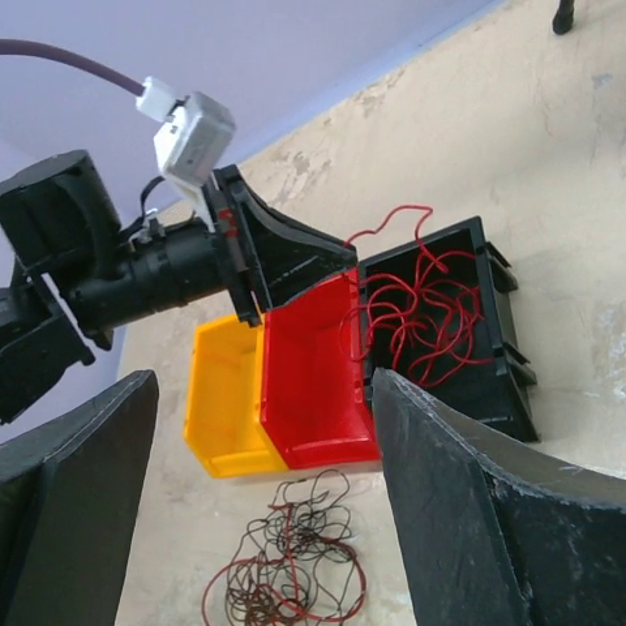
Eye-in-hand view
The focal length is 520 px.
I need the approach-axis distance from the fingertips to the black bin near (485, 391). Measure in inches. Approximately 6.1 inches.
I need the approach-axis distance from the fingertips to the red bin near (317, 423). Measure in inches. Approximately 7.5 inches.
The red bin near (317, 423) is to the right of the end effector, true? Yes.
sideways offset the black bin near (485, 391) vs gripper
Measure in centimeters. 19.2 centimeters to the right.
